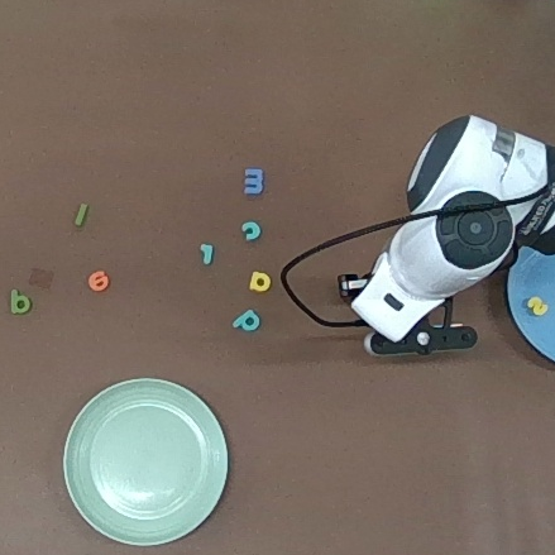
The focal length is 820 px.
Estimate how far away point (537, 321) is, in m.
1.079
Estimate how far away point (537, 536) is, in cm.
99.6
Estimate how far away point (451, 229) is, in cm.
73.6
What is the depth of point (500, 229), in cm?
73.3
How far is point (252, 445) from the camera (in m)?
1.036
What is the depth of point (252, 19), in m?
1.236
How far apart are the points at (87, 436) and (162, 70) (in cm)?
54.2
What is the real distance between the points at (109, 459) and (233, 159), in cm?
44.7
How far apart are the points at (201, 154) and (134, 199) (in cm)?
11.6
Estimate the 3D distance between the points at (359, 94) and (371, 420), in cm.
47.1
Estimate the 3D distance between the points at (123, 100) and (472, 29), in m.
0.530
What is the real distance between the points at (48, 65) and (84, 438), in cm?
54.9
